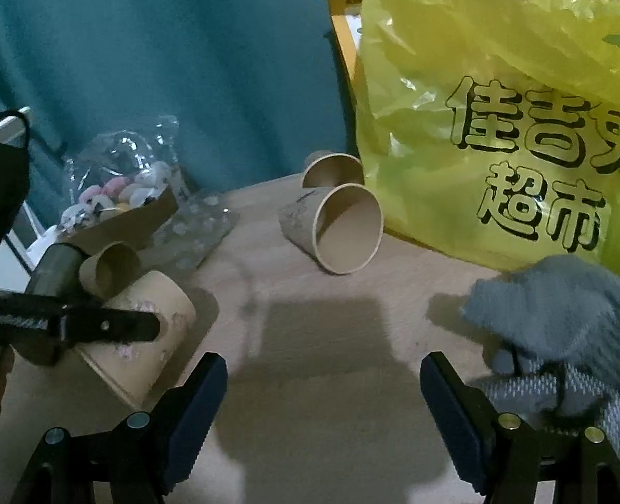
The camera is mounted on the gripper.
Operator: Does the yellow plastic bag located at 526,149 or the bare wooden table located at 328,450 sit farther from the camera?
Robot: yellow plastic bag
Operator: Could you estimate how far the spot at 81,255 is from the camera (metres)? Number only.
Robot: 0.364
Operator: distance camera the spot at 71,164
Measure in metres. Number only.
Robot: 0.426
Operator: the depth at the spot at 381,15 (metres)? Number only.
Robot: 0.201
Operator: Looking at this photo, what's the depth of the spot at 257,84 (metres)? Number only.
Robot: 0.396
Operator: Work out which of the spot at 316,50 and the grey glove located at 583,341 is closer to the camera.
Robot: grey glove located at 583,341
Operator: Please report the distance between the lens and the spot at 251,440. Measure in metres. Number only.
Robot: 0.174
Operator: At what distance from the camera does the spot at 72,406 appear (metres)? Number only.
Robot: 0.226
